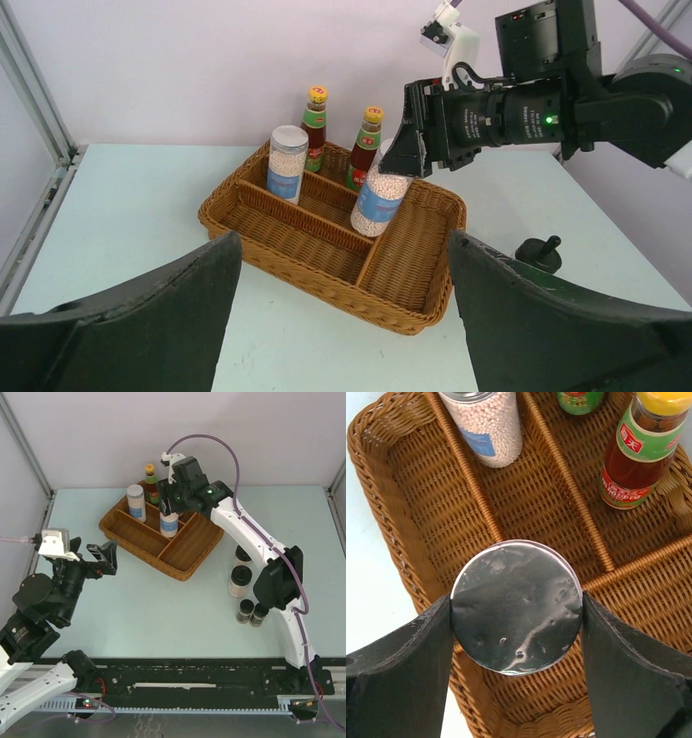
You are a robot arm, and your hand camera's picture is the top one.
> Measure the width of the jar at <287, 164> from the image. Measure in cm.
5.5
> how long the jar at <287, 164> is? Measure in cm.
12.2
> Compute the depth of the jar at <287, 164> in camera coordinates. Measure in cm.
55.1
